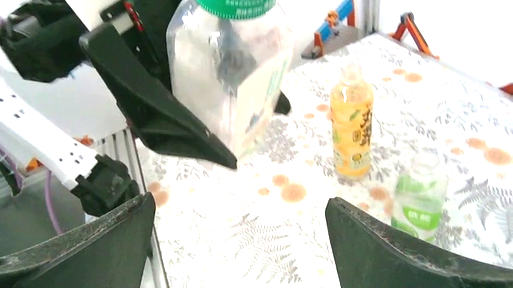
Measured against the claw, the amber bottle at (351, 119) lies right.
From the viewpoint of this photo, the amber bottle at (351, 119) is 19.0 in away.
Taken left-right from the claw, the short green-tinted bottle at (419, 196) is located 8.4 in to the right.
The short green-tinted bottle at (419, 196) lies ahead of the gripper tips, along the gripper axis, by 5.7 in.
